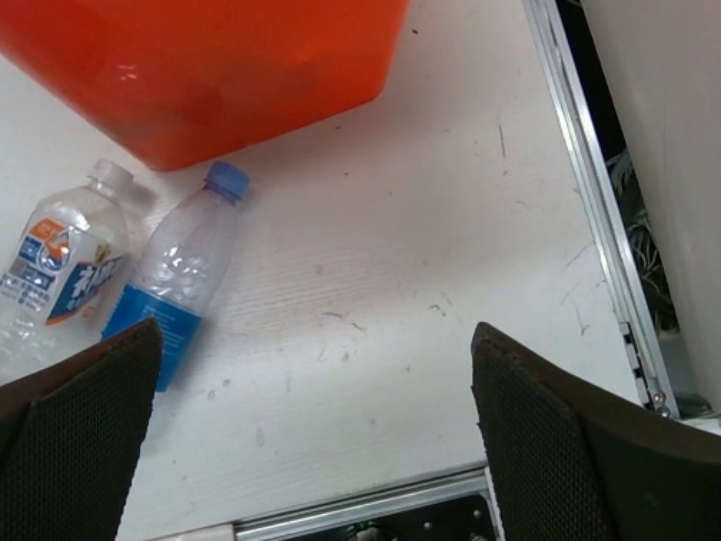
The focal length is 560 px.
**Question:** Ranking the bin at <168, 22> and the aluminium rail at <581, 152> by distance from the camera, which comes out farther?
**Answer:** The aluminium rail is farther.

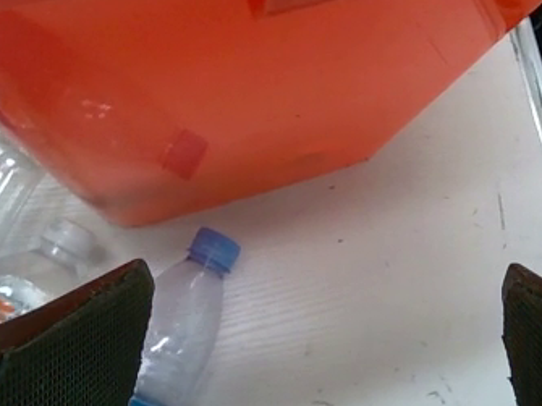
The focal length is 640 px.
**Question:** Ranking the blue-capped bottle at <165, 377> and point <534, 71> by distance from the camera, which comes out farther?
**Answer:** Point <534, 71> is farther.

